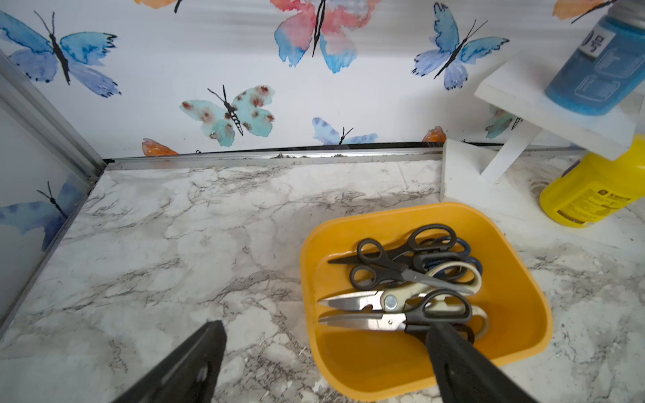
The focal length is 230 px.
in this photo, which way does the yellow bottle at x=583, y=190 have to slide to end up at the scissors at x=384, y=269: right or left? -> Left.
Does the gripper undershoot the yellow bottle at x=583, y=190 with its fingertips when it advances 100 millimetres in its pointing direction? -> Yep.
Does pushing the gripper 71 millimetres ahead make its fingertips undershoot the scissors at x=384, y=269? -> Yep.
For reaching the yellow bottle at x=583, y=190, does the scissors at x=384, y=269 go up or down in the picture? -> Up.
